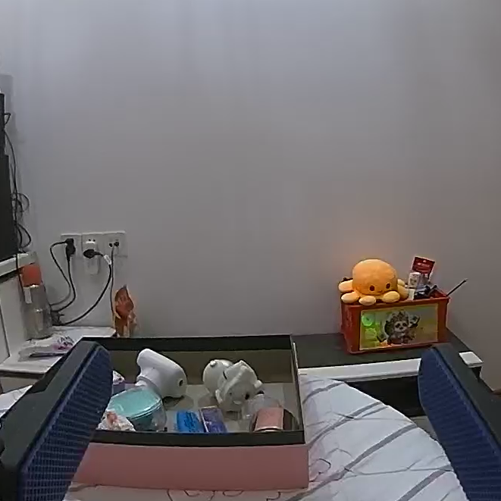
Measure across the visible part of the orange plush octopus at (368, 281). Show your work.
Real span ≈ 19.5 cm
Edge pixels: (339, 285), (400, 278)
Span in the image = √((400 - 339)² + (285 - 278)²) = 61 px
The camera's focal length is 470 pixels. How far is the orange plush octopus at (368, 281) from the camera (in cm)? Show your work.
Depth = focal length × real span / span in the image = 470 × 19.5 / 61 = 150.2 cm
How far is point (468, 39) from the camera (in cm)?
150.3
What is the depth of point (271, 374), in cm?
57.5
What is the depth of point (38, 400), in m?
0.09
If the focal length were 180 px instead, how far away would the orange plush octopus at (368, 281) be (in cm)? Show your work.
Depth = focal length × real span / span in the image = 180 × 19.5 / 61 = 57.5 cm
